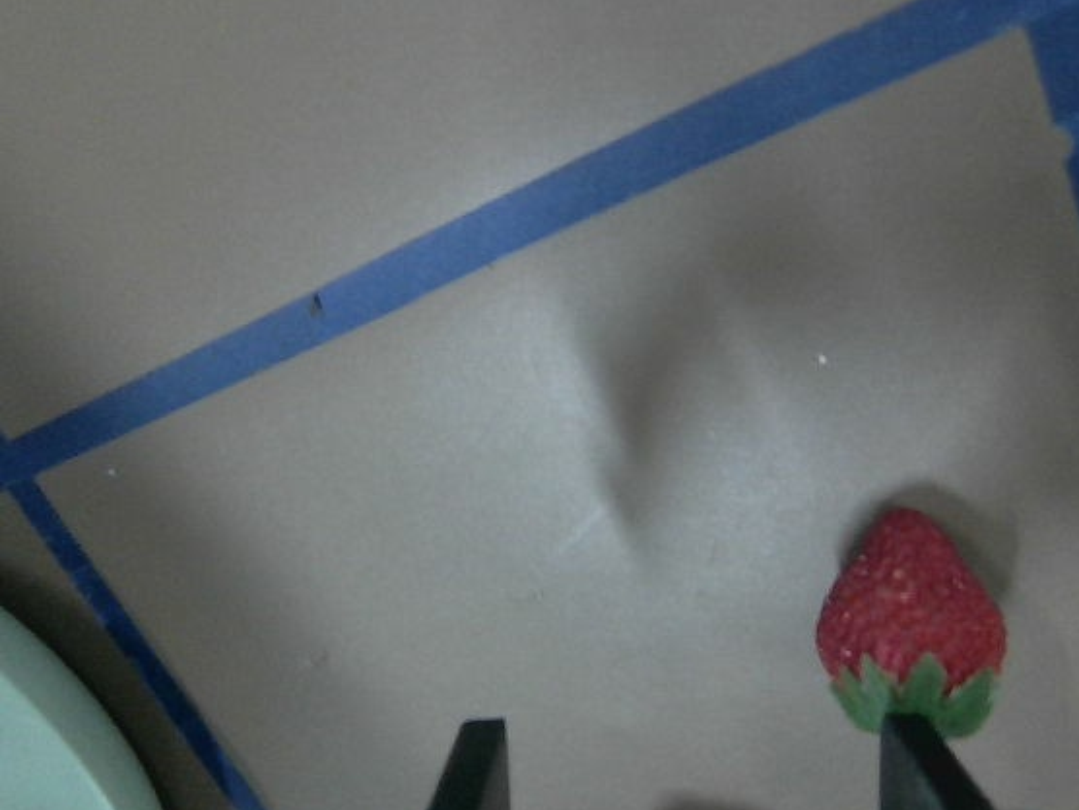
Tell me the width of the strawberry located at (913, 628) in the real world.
The width of the strawberry located at (913, 628) is 1.2 in.
